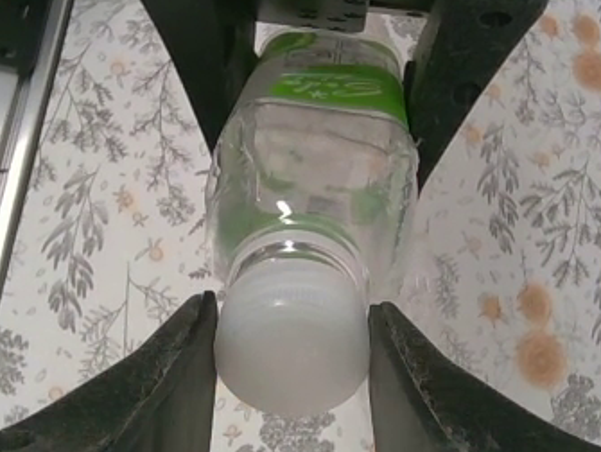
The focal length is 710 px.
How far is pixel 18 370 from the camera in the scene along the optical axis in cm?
42.8

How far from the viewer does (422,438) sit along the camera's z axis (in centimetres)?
8.2

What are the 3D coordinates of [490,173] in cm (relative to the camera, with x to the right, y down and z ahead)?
(15.0, -4.2, 55.6)

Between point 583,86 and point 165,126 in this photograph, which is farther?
point 583,86

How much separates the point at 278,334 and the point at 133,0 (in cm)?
43.7

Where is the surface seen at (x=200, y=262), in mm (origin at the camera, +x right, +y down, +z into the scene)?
(-68, 25, 476)

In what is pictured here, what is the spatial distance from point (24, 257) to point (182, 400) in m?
0.380

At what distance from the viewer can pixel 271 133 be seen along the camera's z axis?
0.186m

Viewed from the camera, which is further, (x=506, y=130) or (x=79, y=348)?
(x=506, y=130)

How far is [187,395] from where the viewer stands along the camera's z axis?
107mm

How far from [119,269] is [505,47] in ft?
1.110

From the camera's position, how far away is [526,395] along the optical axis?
51.3 cm

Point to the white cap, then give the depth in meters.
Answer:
(293,321), 0.138 meters

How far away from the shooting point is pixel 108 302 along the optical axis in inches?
17.82

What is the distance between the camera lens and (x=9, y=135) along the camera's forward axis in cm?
46.6

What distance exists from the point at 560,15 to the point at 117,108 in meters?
0.395

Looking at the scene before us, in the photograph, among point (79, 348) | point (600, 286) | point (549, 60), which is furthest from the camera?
point (549, 60)

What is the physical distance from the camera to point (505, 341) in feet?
1.704
